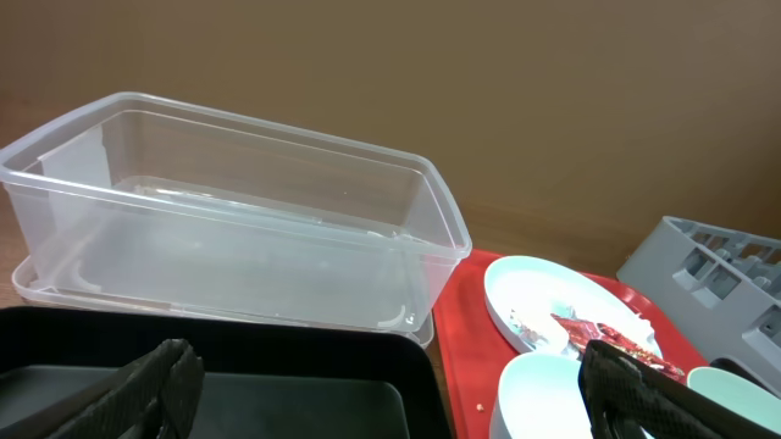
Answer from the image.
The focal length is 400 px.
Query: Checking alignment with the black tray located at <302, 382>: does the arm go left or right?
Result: Easy: left.
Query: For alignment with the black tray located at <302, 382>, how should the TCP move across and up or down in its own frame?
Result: It's 61 mm to the left and 149 mm down.
